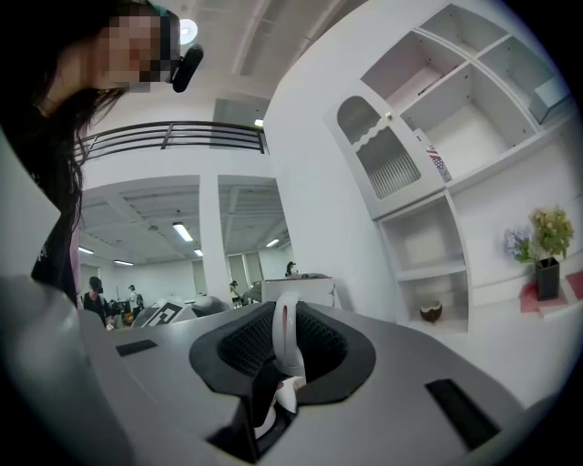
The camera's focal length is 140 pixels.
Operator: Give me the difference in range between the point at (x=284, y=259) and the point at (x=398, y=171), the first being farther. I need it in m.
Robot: 5.28
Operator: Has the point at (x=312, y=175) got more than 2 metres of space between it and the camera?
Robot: no
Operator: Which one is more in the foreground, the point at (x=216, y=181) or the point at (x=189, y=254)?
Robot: point at (x=216, y=181)
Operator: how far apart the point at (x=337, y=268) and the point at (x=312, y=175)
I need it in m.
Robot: 0.85
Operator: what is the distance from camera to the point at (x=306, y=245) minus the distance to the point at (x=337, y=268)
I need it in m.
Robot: 0.36
